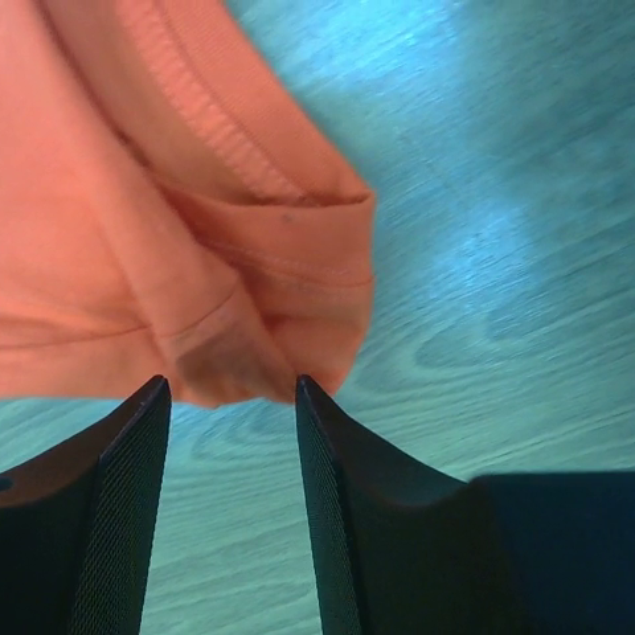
Which side would I find the orange cloth at pixel <84, 201> on relative to my fingers, left or right?
left

Does the TCP fall short of the orange cloth at pixel <84, 201> after 40 millimetres along its heading? Yes or no?
yes

